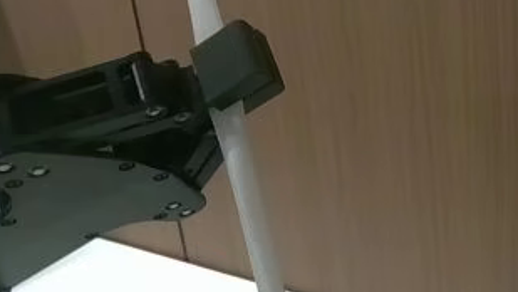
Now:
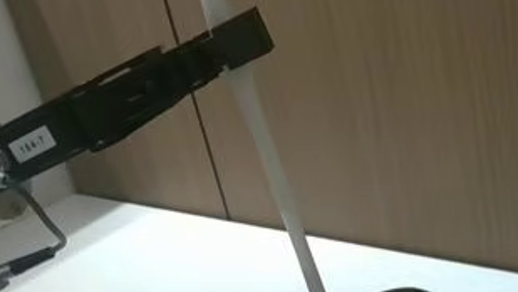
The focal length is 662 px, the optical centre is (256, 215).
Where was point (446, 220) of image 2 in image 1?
[401, 285]
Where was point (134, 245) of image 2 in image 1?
[91, 281]
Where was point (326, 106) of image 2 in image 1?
[292, 165]
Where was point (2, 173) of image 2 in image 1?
moved
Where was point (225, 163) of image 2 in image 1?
hidden
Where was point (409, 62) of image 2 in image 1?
[377, 135]
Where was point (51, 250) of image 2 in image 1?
moved
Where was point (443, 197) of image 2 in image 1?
[399, 263]
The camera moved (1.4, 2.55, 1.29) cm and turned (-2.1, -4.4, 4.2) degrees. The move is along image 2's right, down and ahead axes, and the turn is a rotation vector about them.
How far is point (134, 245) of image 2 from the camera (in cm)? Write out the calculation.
Match in image 1: (91, 281)
Lens distortion: small
Without the rotation = (91, 281) rotated by (2.1, 4.4, -4.2) degrees = (149, 266)
Shift in y = 266 - 245 = 21 px
Pixels from centre = 266 - 215 = 51 px
Depth = (focal length * move down - pixels from centre * move ahead) / shift = (662 * 2.55 - 51 * 1.29) / 21 = (1688.1 - 65.79) / 21 = 1622.31 / 21 = 77.3 cm
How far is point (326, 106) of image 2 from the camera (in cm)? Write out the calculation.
Match in image 1: (292, 165)
Lens distortion: small
Without the rotation = (292, 165) rotated by (2.1, 4.4, -4.2) degrees = (339, 136)
Shift in y = 136 - 106 = 30 px
Pixels from centre = 136 - 215 = -79 px
Depth = (focal length * move down - pixels from centre * move ahead) / shift = (662 * 2.55 - (-79) * 1.29) / 30 = (1688.1 - (-101.91)) / 30 = 1790.01 / 30 = 59.7 cm
